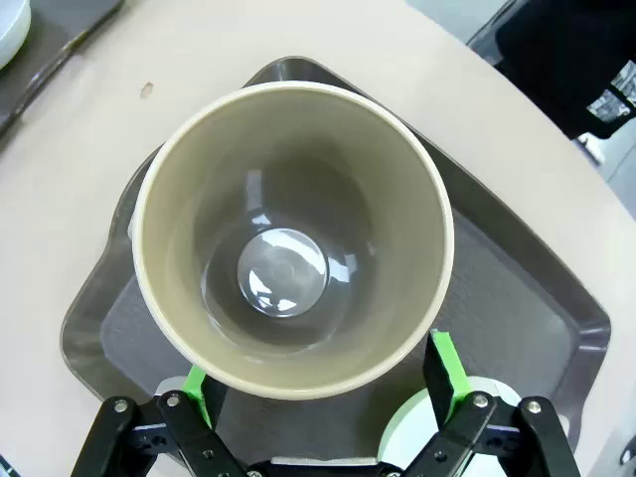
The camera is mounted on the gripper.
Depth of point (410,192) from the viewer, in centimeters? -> 10.8 cm
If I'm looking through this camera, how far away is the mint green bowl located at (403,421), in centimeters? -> 19.0 cm
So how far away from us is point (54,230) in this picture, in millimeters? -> 234 mm
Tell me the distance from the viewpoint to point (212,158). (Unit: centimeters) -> 11.7 cm
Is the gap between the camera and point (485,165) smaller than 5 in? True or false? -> false
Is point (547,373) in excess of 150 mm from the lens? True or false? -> true
